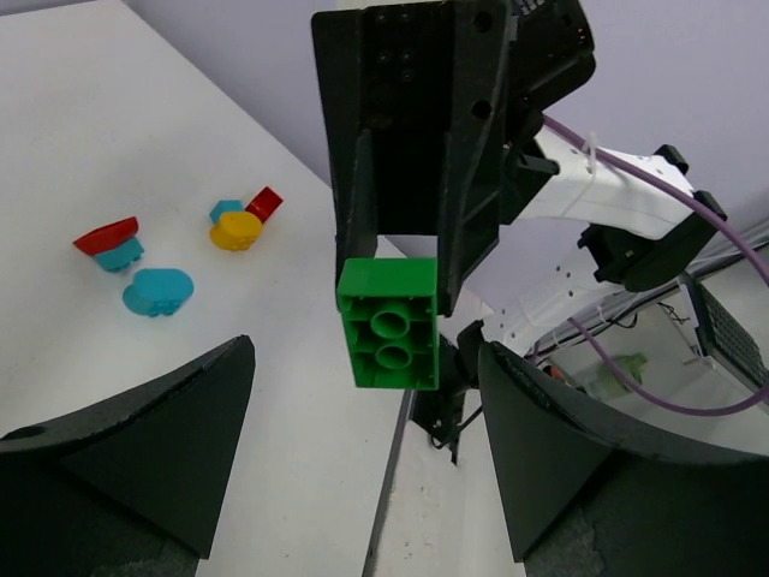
### gap between jaw tips and the green brick seen at x=387, y=325, in centimetres? Leave out the unit.
1.4

